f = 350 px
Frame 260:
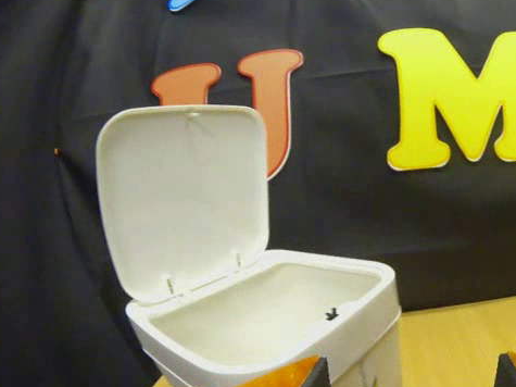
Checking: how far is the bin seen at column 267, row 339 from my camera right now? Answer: 397 mm
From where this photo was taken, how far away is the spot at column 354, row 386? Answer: 220 mm
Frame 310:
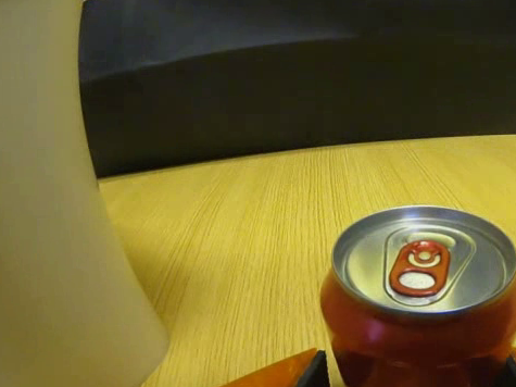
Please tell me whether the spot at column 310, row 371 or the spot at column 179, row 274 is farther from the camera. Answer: the spot at column 179, row 274
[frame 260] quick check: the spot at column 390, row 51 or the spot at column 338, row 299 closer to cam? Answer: the spot at column 338, row 299
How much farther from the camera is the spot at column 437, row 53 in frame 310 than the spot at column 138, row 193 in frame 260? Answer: 98 mm
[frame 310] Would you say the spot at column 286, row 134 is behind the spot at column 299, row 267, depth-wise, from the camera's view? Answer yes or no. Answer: yes
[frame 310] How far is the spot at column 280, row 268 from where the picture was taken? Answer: 259 mm
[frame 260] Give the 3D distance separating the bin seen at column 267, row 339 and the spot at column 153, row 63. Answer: 644 mm
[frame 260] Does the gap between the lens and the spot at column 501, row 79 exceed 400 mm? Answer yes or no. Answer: yes
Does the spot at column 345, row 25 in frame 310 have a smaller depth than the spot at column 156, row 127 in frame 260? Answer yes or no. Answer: no
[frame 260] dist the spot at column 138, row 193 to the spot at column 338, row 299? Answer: 232 mm
